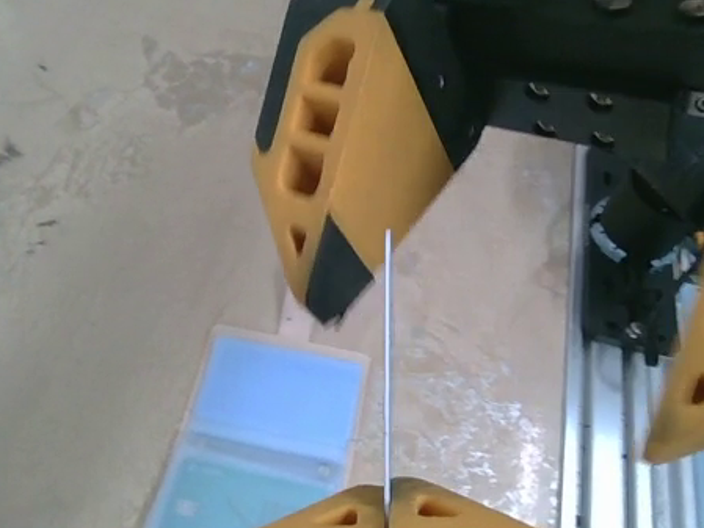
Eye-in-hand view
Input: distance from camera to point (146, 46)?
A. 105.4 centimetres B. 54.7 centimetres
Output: B.
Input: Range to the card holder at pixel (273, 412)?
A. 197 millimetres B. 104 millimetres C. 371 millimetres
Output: C.
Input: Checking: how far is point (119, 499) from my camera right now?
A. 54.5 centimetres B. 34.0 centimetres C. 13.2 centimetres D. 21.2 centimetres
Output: B.
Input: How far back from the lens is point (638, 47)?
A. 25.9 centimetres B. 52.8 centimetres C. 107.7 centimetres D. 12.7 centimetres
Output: D.
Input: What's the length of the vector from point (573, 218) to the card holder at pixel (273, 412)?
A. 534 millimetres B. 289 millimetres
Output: B.
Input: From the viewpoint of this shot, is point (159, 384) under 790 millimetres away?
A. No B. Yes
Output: B.
